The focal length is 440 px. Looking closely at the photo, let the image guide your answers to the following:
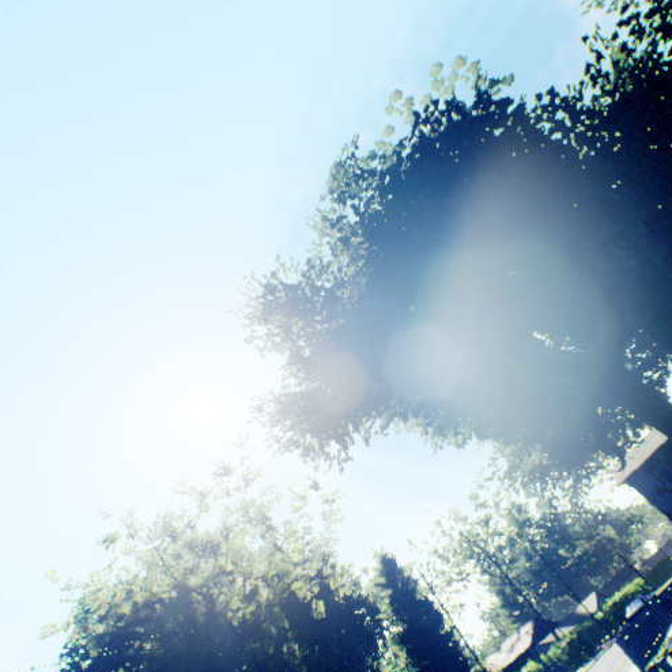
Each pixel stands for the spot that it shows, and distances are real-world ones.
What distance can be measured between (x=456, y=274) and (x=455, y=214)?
8.40 feet

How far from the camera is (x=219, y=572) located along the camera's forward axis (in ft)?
87.7

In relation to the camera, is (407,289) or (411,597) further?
(411,597)

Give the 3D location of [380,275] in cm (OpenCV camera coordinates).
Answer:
(239, -300, 2246)

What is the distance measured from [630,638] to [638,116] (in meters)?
21.4

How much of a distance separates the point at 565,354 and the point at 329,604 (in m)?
43.8

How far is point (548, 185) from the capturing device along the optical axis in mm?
15727

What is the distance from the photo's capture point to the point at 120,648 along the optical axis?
3901cm

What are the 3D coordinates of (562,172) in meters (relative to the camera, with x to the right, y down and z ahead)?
(8.07, -5.73, 15.26)

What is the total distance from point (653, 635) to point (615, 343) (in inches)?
512

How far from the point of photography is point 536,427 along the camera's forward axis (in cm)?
2537

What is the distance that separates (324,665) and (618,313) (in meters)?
57.9

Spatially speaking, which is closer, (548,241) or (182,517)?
(548,241)

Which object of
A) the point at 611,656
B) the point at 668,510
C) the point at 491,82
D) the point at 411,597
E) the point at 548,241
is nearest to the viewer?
the point at 548,241

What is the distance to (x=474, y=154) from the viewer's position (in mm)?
16923

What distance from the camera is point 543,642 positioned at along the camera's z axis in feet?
211

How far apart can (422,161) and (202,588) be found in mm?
26999

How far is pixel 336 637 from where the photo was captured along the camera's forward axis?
50.2 metres

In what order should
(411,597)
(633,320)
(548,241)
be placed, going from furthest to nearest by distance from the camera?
(411,597) > (633,320) > (548,241)

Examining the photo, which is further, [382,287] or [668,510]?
[668,510]

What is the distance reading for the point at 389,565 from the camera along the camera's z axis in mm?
42384

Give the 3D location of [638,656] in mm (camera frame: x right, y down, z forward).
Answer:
(11512, 12154, 14517)

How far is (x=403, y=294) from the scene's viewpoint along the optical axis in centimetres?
2062
